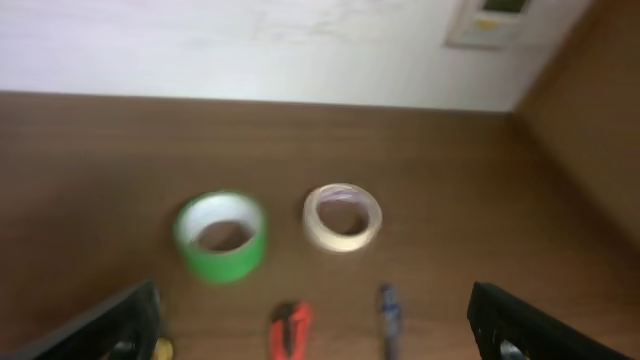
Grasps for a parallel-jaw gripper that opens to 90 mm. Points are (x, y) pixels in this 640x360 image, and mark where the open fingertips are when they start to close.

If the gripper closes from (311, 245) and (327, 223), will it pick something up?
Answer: Yes

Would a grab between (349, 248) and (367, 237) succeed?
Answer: No

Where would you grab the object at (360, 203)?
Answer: [[298, 205], [323, 214]]

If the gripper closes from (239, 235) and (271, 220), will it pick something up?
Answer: Yes

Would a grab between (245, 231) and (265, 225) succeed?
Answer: Yes

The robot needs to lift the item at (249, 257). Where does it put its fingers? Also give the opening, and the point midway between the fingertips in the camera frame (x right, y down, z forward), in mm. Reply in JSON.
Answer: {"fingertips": [[242, 234], [270, 229]], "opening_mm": 33, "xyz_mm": [-70, 61, 376]}

